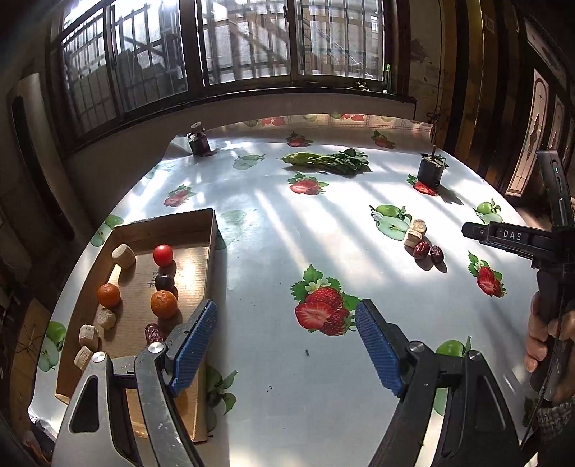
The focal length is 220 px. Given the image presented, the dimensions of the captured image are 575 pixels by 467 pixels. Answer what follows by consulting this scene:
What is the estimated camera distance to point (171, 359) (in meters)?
0.068

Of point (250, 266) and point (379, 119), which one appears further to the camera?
point (379, 119)

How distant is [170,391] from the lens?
0.185 feet

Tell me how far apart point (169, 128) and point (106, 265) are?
1.189 meters

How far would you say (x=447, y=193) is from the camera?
1.282ft

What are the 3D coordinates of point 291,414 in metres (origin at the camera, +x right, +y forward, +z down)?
(0.005, 0.150, 0.151)

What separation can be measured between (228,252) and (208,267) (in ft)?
0.206

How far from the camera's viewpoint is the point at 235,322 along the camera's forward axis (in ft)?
0.726

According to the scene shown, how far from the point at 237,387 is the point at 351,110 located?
1360 millimetres

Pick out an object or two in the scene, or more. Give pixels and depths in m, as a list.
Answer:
- cherry tomato (162, 255): 0.262 m
- shallow cardboard tray (212, 230): 0.274 m
- small dark jar (198, 142): 0.561 m

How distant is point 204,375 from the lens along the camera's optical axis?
166 mm

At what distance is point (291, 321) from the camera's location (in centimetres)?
22.0

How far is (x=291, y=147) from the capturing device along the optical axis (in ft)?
1.860

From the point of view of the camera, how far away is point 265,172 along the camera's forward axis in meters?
0.460

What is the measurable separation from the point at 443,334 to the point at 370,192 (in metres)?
0.285

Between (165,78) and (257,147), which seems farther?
(165,78)

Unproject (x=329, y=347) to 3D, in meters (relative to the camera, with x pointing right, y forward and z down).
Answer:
(0.042, 0.196, 0.103)

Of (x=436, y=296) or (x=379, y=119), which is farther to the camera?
(x=379, y=119)
